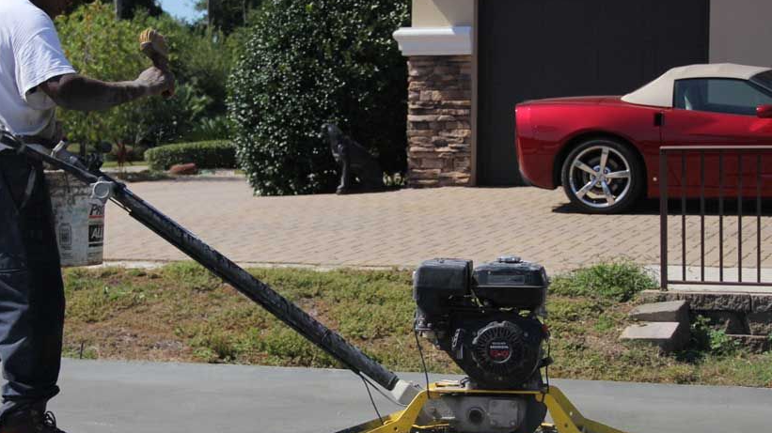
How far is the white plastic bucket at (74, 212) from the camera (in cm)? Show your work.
Edge pixels: (61, 170), (77, 267)
Real size ~ 40.4 cm
Apparent size = sqrt((77 - 61)**2 + (267 - 170)**2) = 98 px
Focal length ~ 1320 px
Distance = focal length * real size / apparent size = 1320 * 40.4 / 98 = 544.2 cm
